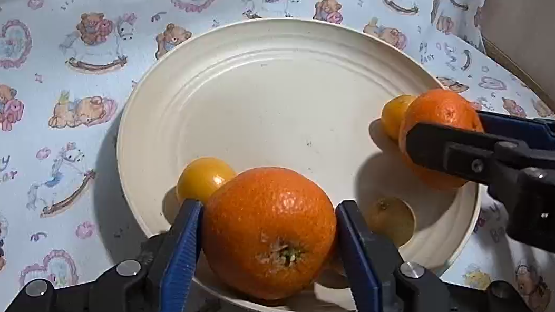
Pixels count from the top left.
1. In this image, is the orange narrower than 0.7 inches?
No.
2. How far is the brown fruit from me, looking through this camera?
~5.1 inches.
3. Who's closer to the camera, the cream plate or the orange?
The orange.
